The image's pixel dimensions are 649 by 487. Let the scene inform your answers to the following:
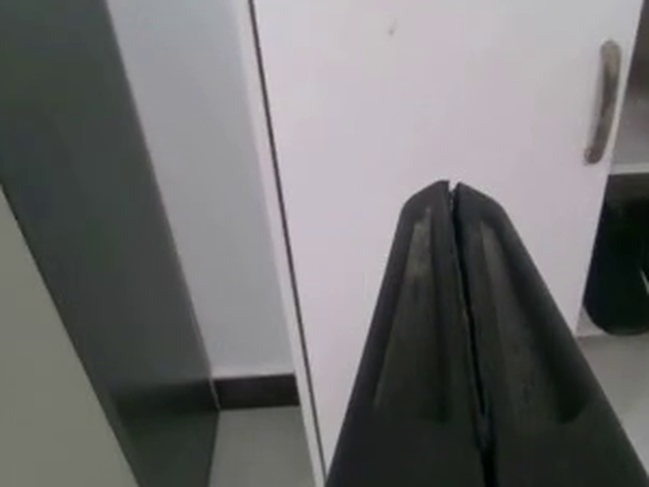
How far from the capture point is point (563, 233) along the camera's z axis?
1.703 feet

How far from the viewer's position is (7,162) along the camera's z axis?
0.491 meters

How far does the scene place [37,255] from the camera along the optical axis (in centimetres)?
53.5

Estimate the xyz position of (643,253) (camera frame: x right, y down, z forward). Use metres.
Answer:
(0.338, 0.010, 0.719)

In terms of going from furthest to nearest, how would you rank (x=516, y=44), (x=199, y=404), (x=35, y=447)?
(x=199, y=404), (x=35, y=447), (x=516, y=44)

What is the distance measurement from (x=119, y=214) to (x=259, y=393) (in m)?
0.418

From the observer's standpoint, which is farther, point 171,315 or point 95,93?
point 171,315

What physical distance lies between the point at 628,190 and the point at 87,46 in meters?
0.600

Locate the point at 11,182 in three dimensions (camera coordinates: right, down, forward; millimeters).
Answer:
(-209, -42, 499)

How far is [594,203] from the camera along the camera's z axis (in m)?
0.502

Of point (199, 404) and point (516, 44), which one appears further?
point (199, 404)

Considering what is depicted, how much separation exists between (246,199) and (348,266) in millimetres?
305

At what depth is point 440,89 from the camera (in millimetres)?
443

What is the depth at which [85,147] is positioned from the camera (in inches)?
24.21

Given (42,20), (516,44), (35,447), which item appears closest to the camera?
(516,44)

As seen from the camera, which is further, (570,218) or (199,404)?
(199,404)

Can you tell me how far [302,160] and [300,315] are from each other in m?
0.147

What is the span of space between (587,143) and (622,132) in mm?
139

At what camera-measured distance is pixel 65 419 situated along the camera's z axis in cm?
65.5

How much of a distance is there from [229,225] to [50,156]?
304mm

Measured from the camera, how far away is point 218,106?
741mm

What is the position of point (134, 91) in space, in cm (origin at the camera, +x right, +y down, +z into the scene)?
(-18.9, -15.4, 73.3)

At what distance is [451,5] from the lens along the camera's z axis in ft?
1.344
